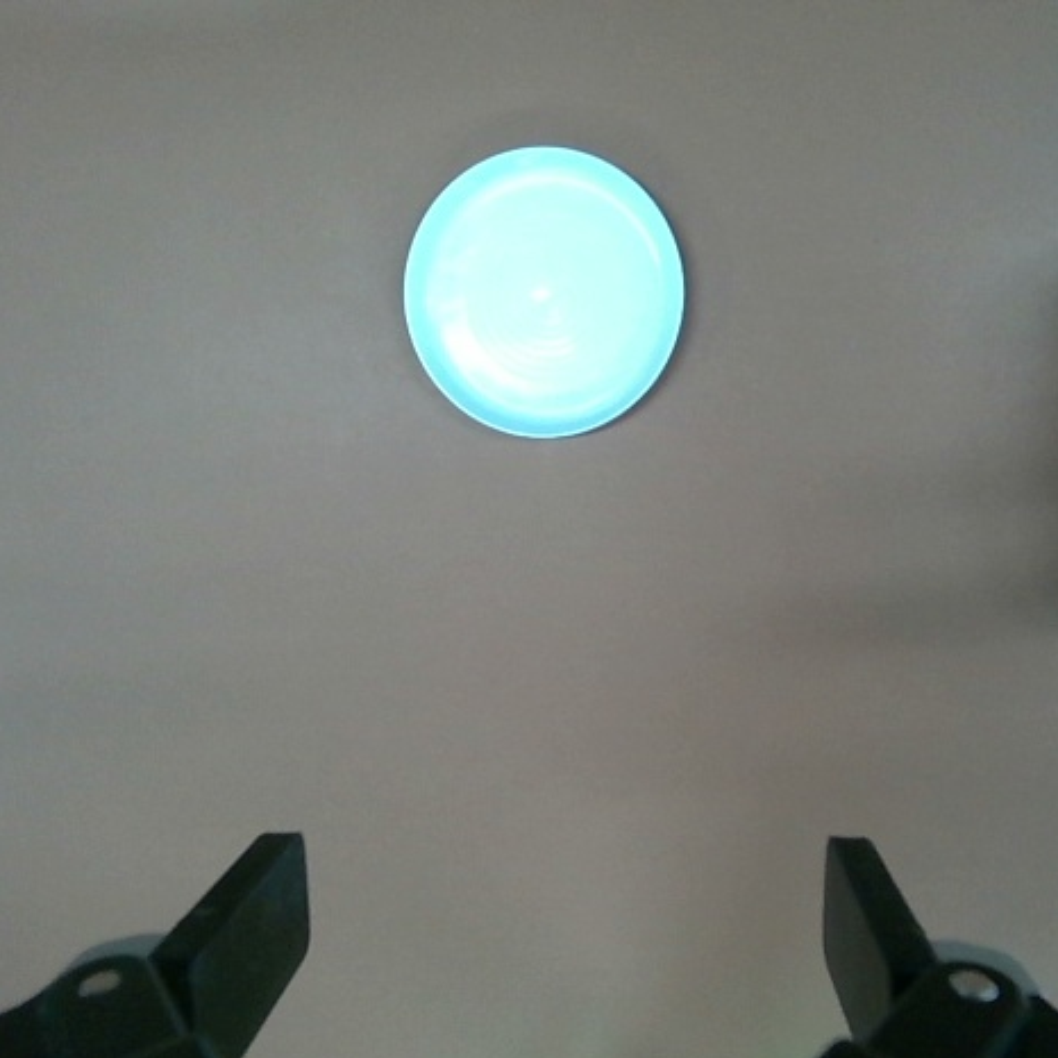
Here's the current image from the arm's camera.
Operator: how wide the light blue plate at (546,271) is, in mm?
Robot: Best guess: 184 mm.
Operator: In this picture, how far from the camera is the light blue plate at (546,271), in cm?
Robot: 58.4 cm, roughly.
